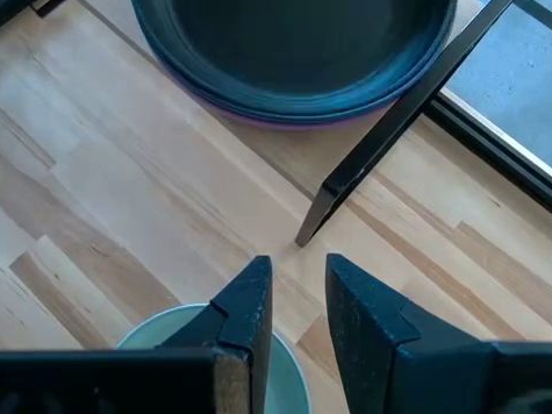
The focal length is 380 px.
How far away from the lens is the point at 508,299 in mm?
373

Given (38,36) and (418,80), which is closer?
(418,80)

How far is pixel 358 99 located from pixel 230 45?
0.080 m

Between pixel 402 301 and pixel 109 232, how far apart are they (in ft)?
1.128

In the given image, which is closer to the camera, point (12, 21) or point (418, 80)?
point (418, 80)

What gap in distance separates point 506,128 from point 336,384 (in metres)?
1.351

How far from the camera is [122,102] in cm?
40.0

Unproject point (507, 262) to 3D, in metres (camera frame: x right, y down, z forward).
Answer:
(0.231, 0.055, 0.382)

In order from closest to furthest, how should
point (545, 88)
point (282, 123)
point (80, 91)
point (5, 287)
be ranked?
point (282, 123) → point (5, 287) → point (80, 91) → point (545, 88)

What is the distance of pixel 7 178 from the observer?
37.0cm

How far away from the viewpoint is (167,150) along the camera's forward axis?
1.278ft

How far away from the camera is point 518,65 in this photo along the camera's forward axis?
1.437 metres

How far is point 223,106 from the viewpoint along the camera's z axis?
21.0cm

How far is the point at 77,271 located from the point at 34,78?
221 mm

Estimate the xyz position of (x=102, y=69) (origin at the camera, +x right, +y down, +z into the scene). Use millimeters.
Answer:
(-192, -153, 409)

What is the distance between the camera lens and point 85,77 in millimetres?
405

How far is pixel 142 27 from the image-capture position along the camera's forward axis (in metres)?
0.212
